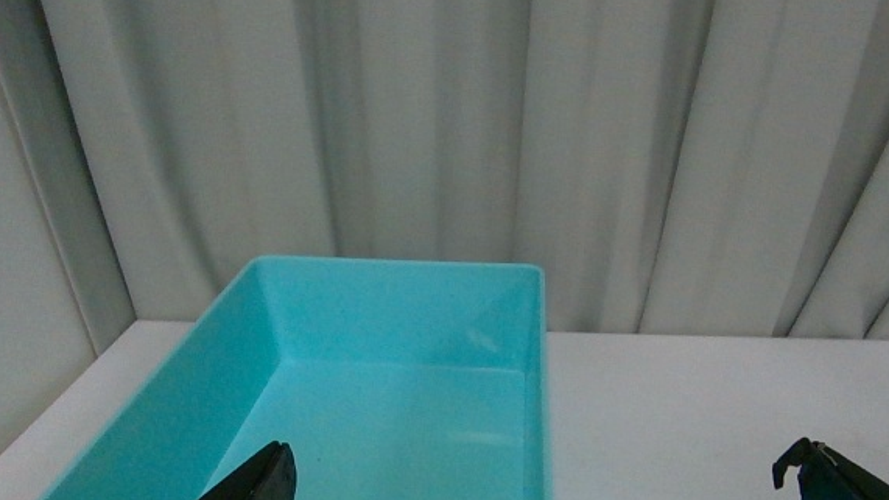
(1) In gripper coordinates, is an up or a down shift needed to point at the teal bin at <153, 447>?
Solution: It's down in the gripper's frame.
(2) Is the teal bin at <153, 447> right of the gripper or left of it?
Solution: My answer: left.
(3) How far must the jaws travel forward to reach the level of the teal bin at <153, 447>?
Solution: The teal bin at <153, 447> is 20.3 centimeters ahead.
